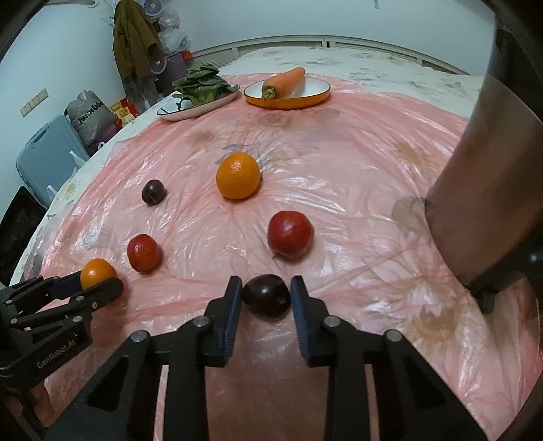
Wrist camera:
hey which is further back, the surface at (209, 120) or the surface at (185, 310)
surface at (209, 120)
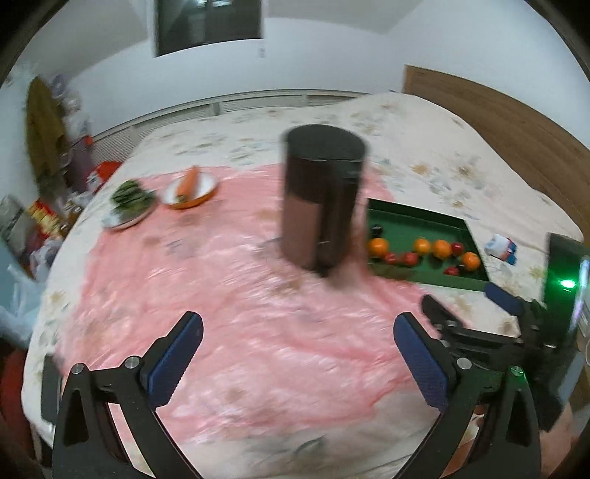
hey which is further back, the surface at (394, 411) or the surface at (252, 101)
surface at (252, 101)
